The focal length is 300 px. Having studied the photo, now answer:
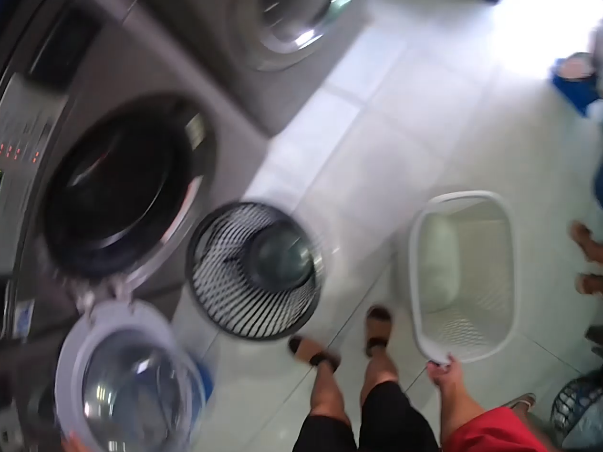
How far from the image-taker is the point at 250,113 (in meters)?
0.846

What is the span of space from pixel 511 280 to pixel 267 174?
922 millimetres

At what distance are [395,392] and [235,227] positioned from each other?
656mm

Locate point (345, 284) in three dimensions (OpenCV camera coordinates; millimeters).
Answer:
(170, 228, 1122)

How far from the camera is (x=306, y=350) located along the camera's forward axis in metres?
1.068

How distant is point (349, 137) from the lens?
1.085m

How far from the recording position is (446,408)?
15.40 inches

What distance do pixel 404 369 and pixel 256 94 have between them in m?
1.118

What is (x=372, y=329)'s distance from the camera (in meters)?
1.049

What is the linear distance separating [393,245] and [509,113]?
756 mm

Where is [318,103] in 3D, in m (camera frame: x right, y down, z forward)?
(0.061, -0.480, 1.085)

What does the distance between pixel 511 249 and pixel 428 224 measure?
0.371m

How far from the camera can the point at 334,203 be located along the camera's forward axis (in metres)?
1.108

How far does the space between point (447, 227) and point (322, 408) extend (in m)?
0.746

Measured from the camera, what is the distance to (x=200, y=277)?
2.707 feet

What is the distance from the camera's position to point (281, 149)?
43.93 inches

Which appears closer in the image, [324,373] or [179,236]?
[179,236]

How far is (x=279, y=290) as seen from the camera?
43.23 inches

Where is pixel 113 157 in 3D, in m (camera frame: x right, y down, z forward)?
(-0.669, -0.231, 0.860)
